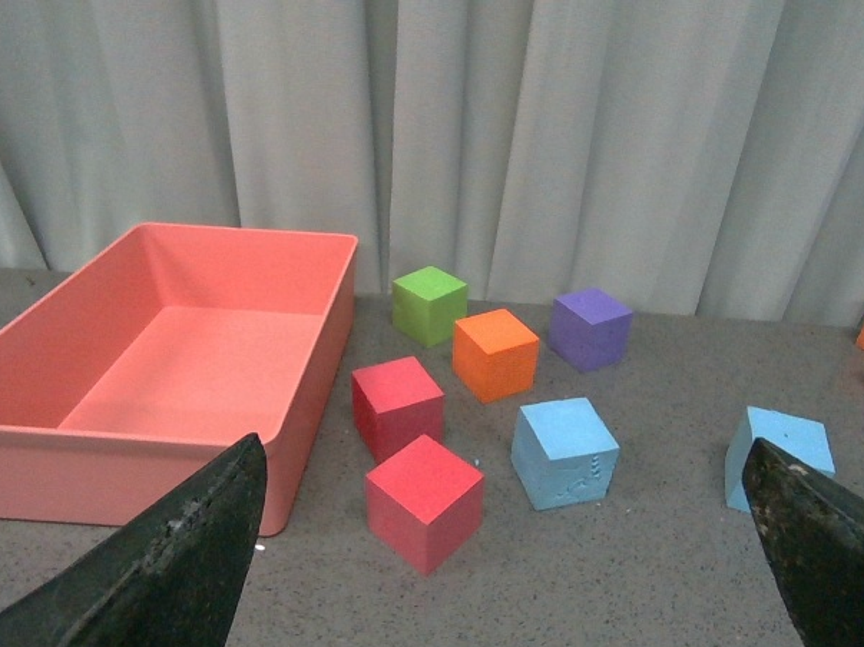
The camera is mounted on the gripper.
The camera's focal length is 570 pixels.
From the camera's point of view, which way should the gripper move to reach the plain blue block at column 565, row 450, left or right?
right
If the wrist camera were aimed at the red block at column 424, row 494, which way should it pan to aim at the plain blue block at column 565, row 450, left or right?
right
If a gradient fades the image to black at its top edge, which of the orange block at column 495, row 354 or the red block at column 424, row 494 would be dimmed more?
the orange block
